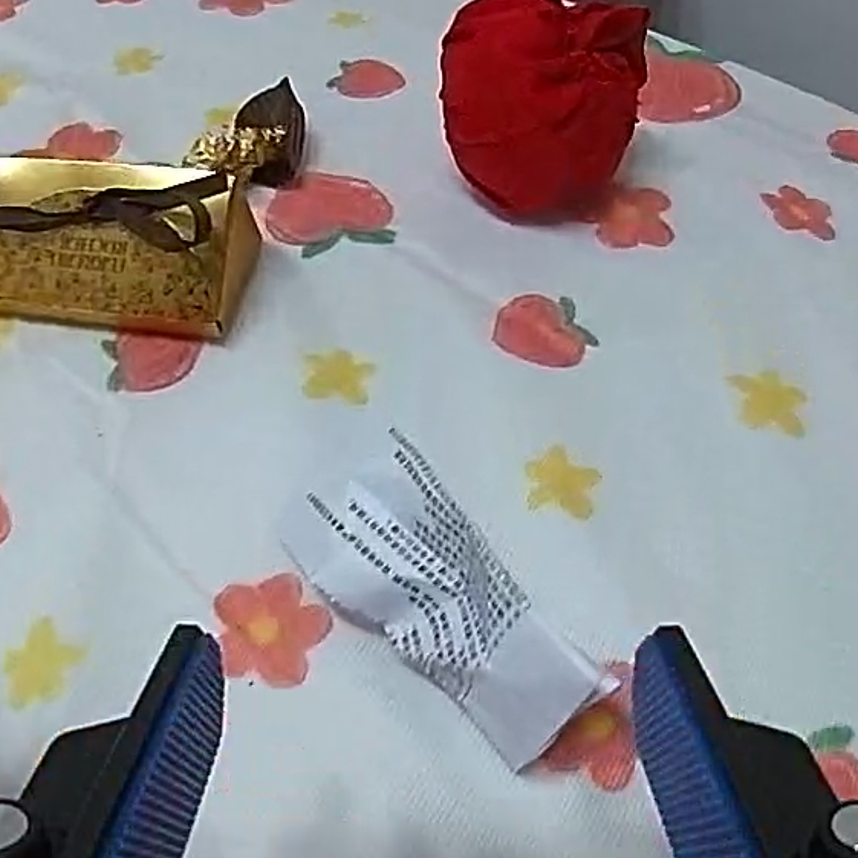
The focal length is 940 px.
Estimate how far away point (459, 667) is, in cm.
22.0
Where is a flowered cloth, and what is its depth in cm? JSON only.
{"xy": [822, 404], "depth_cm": 31.1}
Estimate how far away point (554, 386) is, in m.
0.311
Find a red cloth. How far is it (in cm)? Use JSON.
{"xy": [542, 80], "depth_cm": 31.1}
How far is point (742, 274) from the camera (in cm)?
35.1
